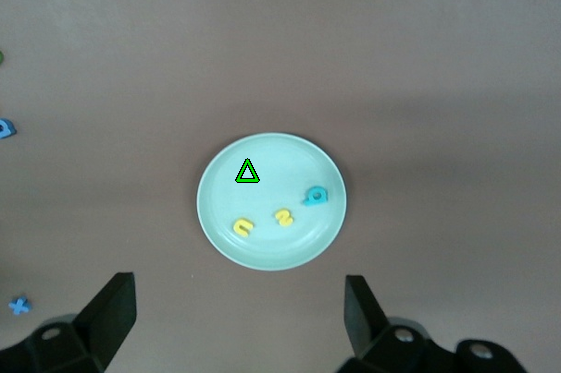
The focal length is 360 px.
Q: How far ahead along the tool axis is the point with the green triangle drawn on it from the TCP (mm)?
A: Roughly 321 mm.
